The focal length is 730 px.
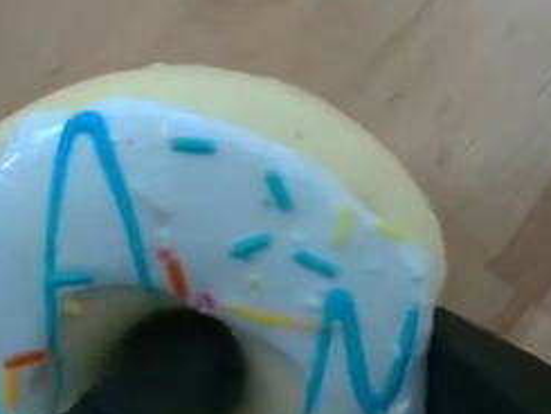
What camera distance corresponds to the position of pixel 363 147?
0.093m

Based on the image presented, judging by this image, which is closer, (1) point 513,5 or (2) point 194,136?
(2) point 194,136

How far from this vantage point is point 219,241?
87mm

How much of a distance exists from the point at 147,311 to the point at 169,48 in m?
0.043

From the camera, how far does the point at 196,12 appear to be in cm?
11.2

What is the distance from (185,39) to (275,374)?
2.09 inches

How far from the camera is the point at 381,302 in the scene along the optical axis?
89 millimetres

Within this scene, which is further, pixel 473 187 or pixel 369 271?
pixel 473 187

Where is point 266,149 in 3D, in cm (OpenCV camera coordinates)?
(-0.1, -0.7, 8.6)

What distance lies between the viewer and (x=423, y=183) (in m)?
0.117

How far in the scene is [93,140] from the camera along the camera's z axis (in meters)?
0.086

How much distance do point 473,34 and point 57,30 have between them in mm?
65

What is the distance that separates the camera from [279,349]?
0.301 feet

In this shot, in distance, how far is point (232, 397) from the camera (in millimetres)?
95

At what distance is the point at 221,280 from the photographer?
8.9 centimetres

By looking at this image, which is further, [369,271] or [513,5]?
[513,5]

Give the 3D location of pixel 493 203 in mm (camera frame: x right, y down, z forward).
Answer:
(35, -1, 118)

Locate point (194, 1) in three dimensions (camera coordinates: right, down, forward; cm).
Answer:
(-1.3, -3.2, 11.2)

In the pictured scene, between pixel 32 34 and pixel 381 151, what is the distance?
57 millimetres

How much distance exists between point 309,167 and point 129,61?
1.62 inches

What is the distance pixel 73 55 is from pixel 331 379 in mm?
63
